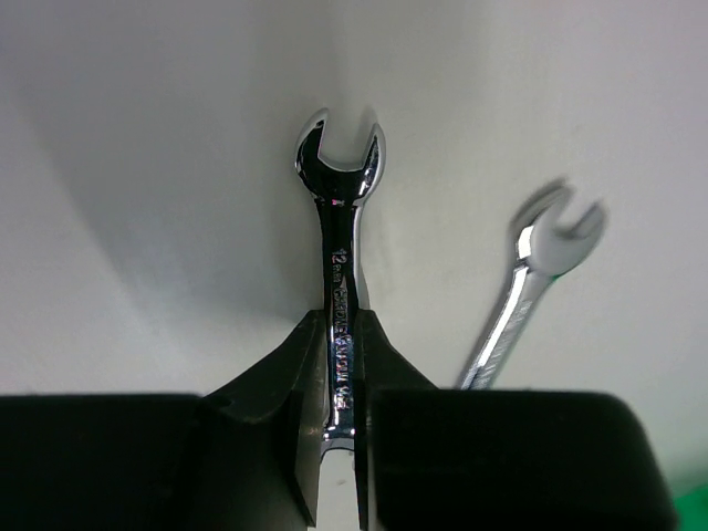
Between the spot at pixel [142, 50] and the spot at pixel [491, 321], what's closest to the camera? Closer: the spot at pixel [142, 50]
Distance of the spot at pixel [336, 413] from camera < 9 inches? yes
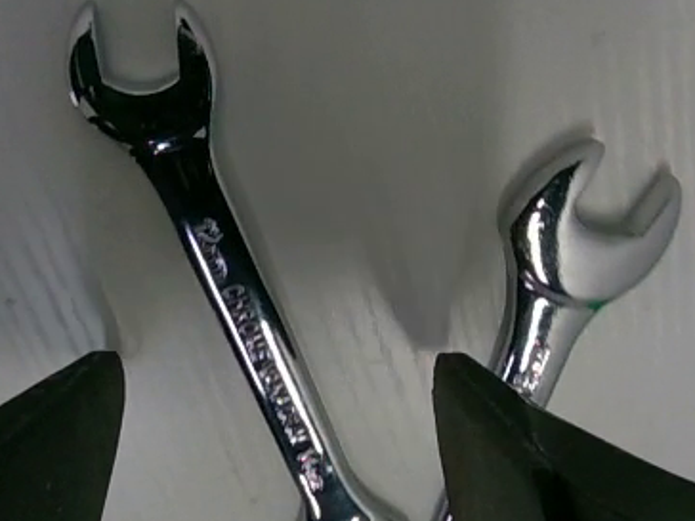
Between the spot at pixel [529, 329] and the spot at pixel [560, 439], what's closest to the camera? Closer: the spot at pixel [560, 439]
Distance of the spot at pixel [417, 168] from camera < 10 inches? yes
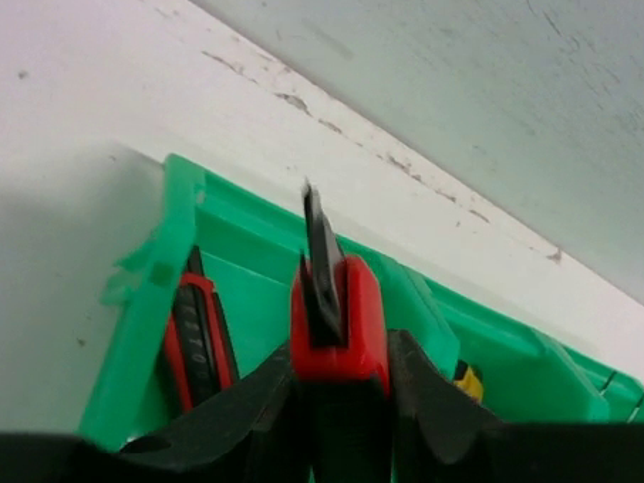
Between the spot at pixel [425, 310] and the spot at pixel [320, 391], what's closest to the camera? Closer: the spot at pixel [320, 391]
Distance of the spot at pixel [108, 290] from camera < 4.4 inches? no
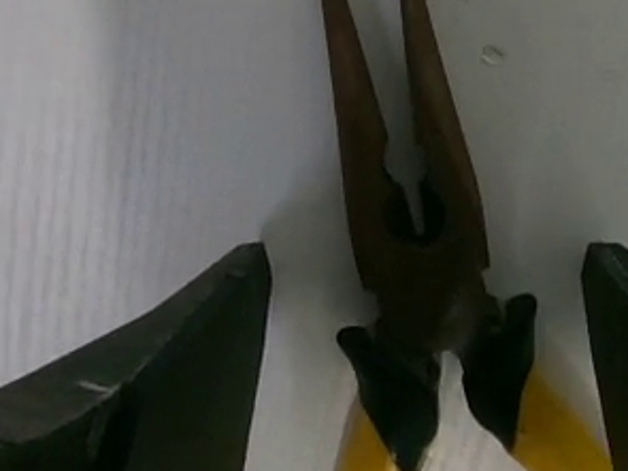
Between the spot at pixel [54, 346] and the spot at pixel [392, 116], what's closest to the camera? Closer: the spot at pixel [392, 116]
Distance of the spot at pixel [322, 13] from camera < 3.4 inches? no
